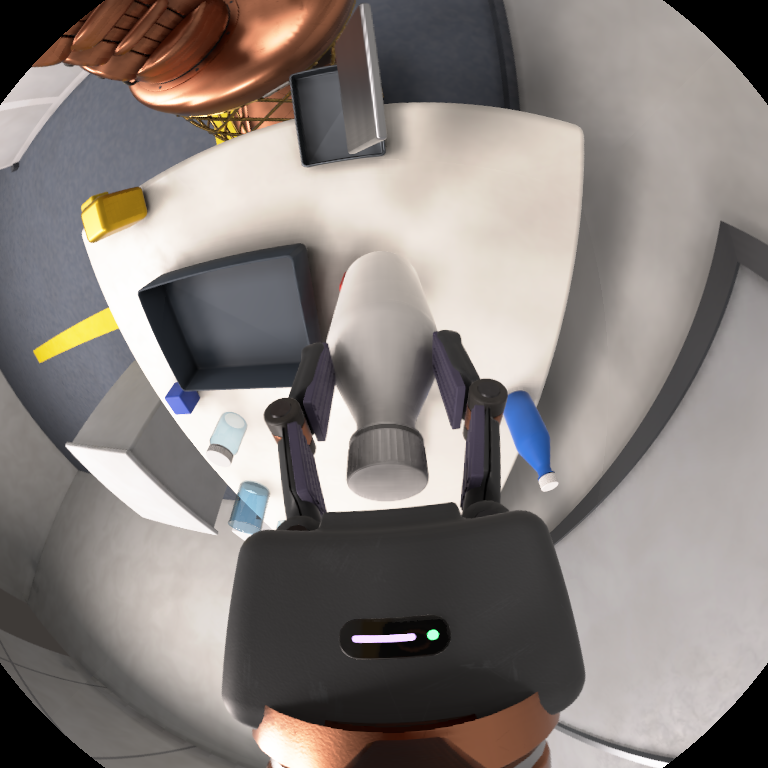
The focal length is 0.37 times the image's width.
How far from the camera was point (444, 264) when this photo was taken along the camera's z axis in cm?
32.9

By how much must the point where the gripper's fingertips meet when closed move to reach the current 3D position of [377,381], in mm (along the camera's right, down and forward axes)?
(-3, 5, -10)

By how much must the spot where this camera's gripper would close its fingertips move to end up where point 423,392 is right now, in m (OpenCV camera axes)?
(0.019, 0.010, 0.001)

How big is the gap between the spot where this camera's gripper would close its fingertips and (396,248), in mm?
239

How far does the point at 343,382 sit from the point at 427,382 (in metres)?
0.042

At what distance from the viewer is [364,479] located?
10.2 centimetres

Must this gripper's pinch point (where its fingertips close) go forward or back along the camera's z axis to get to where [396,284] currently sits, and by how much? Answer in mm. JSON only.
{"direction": "forward", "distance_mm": 33}

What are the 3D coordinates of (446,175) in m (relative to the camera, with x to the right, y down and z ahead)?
(0.070, -0.234, 0.256)

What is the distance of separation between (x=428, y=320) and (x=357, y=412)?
66 millimetres

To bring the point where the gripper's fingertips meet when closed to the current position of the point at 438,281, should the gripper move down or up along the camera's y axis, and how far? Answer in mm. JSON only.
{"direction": "up", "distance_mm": 124}

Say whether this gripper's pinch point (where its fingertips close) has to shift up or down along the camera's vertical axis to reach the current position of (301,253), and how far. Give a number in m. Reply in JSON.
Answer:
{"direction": "up", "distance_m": 0.141}

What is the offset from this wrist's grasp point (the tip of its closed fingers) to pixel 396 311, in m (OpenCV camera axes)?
(0.007, -0.031, 0.007)

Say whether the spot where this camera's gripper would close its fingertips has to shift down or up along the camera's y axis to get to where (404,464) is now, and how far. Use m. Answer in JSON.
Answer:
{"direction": "down", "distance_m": 0.034}

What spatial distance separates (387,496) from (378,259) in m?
0.174

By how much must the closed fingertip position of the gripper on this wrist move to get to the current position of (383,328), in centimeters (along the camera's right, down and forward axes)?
(0.0, -2.1, 0.2)

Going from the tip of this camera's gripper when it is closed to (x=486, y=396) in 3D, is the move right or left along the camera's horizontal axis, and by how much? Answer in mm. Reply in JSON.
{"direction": "right", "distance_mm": 37}

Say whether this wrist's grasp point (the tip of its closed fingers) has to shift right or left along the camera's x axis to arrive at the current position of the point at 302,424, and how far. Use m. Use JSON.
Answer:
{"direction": "left", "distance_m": 0.031}

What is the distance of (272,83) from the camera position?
0.667 feet

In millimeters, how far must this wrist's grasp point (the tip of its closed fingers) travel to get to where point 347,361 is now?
18

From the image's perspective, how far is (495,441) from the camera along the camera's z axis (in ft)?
0.299
